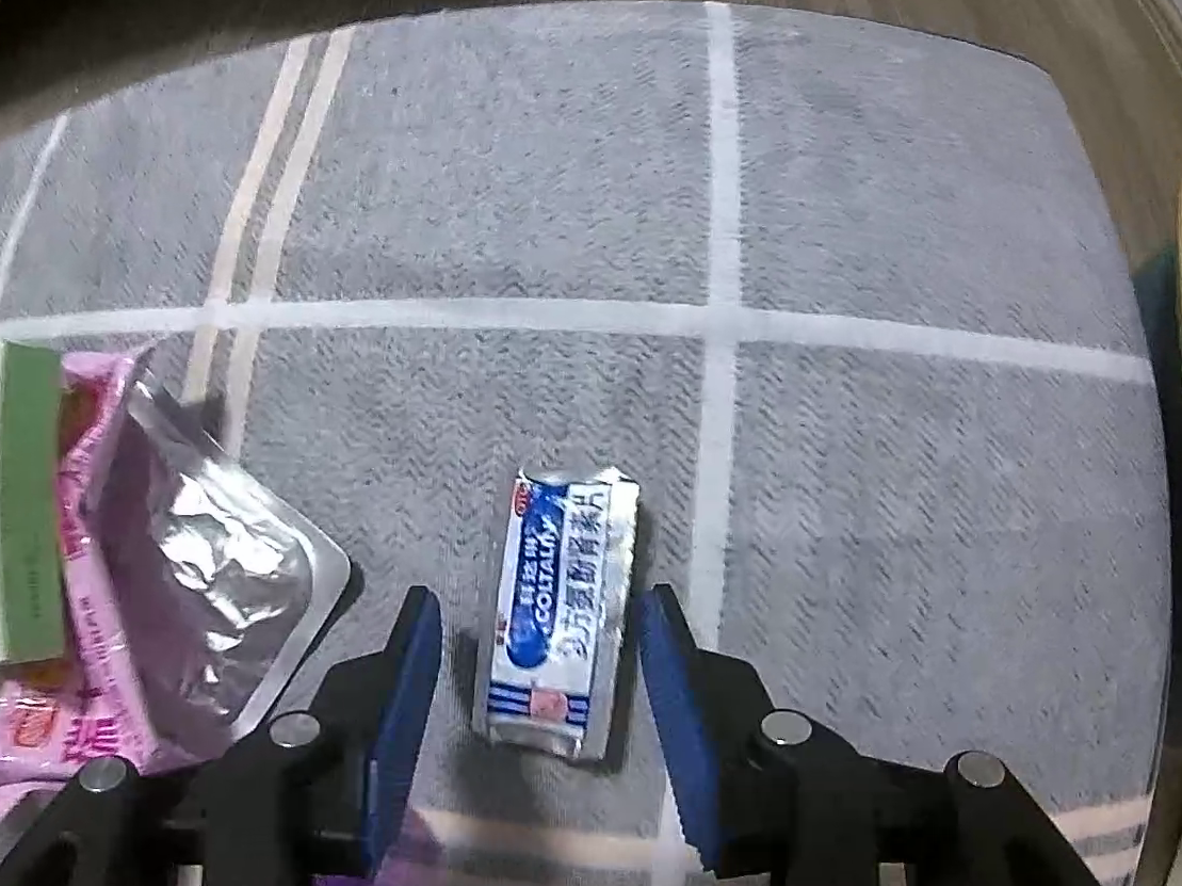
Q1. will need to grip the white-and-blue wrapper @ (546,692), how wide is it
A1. Approx. 1.0 inches

